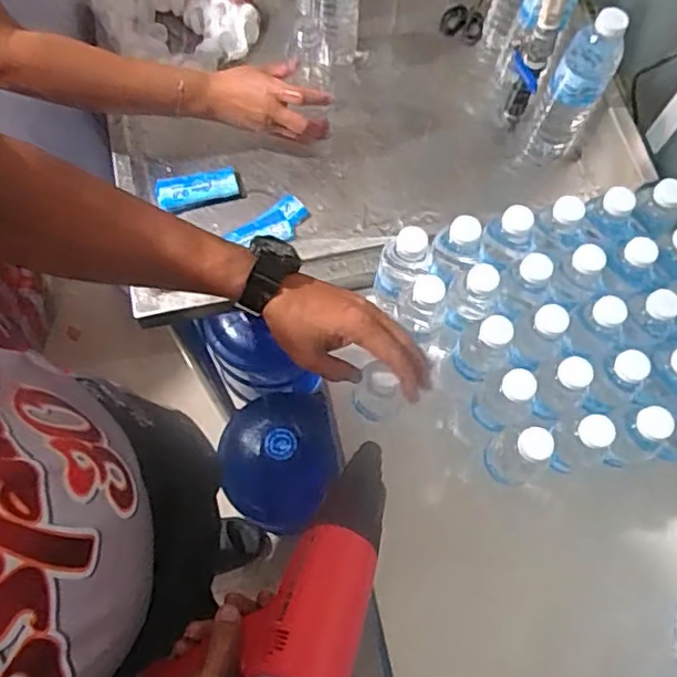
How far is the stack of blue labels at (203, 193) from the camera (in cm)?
82.8
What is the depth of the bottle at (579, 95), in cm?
77.3
